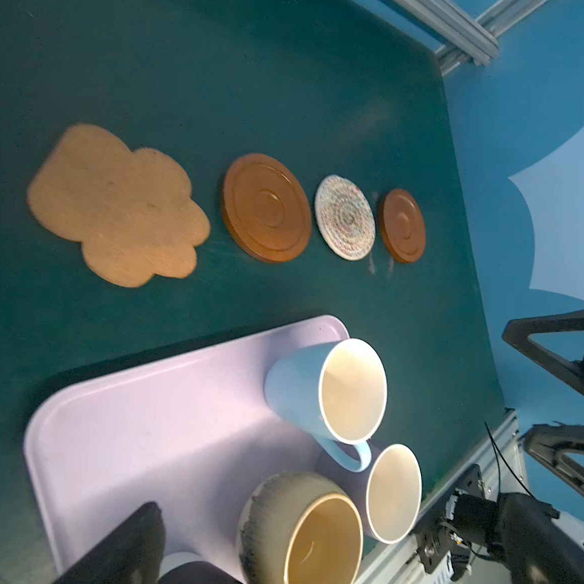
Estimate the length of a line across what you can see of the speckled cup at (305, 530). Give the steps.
True size ≈ 10.5 cm
Endpoints: (238, 530), (362, 530)
Size in the image = 362 - 238 = 124 px
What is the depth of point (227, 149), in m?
0.344
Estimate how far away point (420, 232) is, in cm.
54.8
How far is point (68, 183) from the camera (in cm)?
24.7
